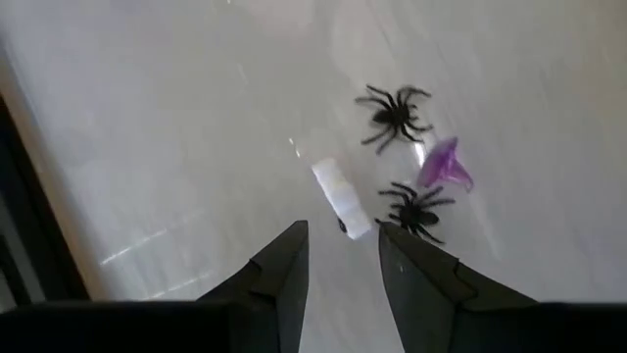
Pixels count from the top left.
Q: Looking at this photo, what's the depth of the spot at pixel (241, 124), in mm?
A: It's 144 mm away.
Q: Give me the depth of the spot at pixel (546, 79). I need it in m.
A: Depth: 0.136 m.
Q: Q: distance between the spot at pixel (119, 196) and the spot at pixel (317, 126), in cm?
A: Around 9.8 cm.
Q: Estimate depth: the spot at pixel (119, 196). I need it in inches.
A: Looks like 5.8 in.
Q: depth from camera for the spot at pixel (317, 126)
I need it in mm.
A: It's 142 mm away.
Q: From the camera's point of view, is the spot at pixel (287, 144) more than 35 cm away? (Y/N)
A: N
